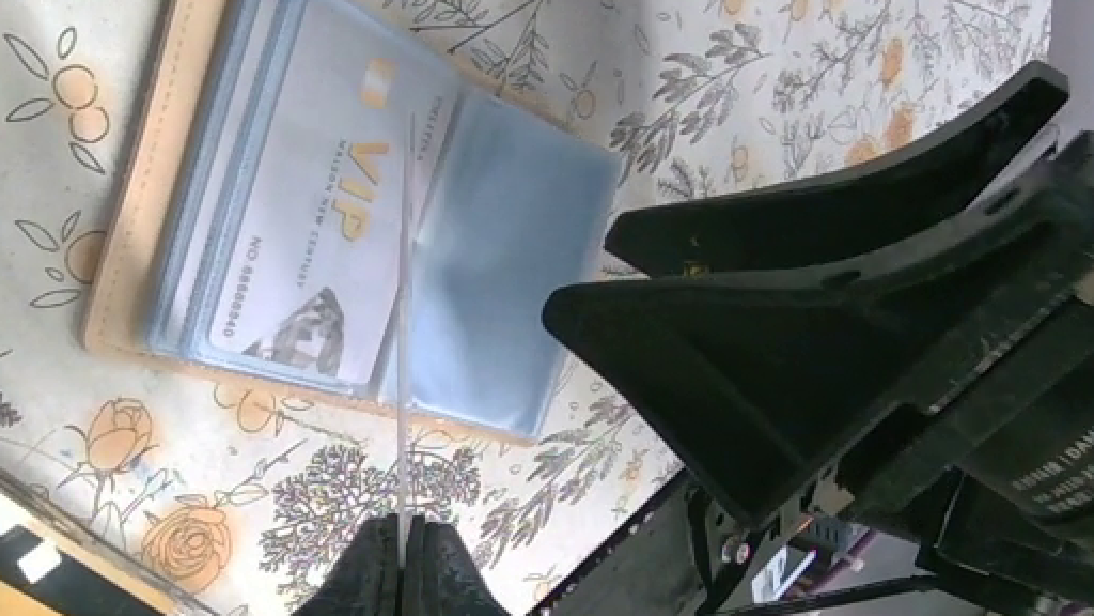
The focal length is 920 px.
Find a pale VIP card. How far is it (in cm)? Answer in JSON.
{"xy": [300, 315], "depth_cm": 25.3}
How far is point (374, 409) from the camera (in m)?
0.278
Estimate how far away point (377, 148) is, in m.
0.254
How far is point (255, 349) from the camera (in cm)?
24.6
